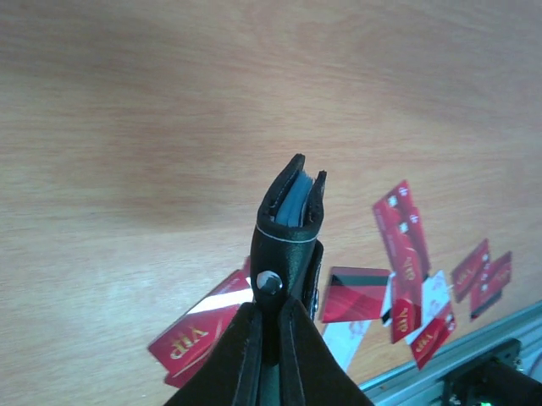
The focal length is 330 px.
- Depth reading at pixel (x=129, y=369)?
- 0.226 m.
- Distance, pixel (x=517, y=103) to pixel (x=403, y=79)?
- 0.227 m.
- Give me the range from the camera to pixel (x=137, y=105).
- 0.200 m.
- Report the depth value at pixel (x=250, y=372).
- 0.061 m.
